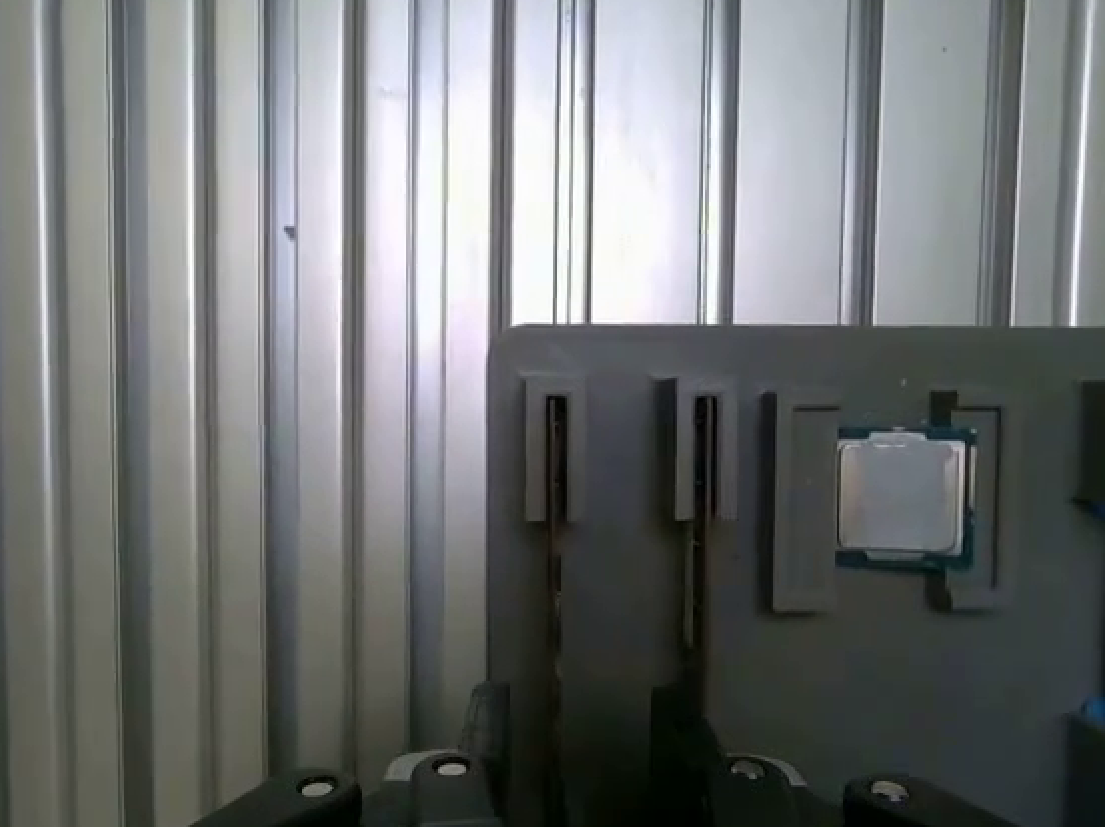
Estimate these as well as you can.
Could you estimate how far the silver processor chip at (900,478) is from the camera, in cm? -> about 20.2cm
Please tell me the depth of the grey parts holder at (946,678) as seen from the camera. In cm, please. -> about 21.4cm
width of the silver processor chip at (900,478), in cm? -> about 3.1cm
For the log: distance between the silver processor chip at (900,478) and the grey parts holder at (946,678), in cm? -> about 5.9cm
